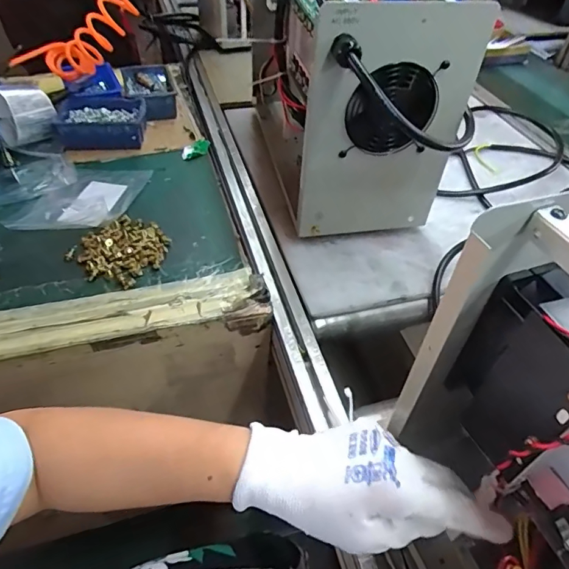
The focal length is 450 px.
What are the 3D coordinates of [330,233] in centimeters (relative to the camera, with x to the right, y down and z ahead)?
(6.8, -7.6, 66.9)

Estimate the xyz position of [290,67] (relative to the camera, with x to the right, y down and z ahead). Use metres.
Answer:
(0.010, -0.366, 0.762)

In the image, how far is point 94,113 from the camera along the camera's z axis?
0.829m

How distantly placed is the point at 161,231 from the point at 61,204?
0.511 feet

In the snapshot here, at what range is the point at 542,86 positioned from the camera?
1209mm

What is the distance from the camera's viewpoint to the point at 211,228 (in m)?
0.661

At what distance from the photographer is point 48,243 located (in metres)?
0.629

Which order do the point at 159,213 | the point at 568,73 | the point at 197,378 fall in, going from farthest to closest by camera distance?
the point at 568,73 > the point at 159,213 > the point at 197,378

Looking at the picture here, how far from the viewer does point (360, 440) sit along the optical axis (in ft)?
0.984

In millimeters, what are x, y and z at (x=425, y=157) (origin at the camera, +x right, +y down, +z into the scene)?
(187, -168, 598)

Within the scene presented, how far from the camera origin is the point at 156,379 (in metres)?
0.597

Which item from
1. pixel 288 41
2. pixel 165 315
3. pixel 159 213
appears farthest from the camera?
pixel 288 41

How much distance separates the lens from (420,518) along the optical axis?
27.1cm

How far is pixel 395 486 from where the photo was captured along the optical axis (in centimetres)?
26.8

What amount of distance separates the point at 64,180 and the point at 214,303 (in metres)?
0.368

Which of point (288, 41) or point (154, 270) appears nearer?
point (154, 270)

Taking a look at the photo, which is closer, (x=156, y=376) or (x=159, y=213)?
(x=156, y=376)

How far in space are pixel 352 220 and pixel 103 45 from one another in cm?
60.4

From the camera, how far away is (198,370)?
24.02 inches

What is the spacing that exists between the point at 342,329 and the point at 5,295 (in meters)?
0.427

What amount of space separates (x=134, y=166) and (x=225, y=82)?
0.645 metres

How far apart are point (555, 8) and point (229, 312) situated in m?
1.957

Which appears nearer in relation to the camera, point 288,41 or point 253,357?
point 253,357
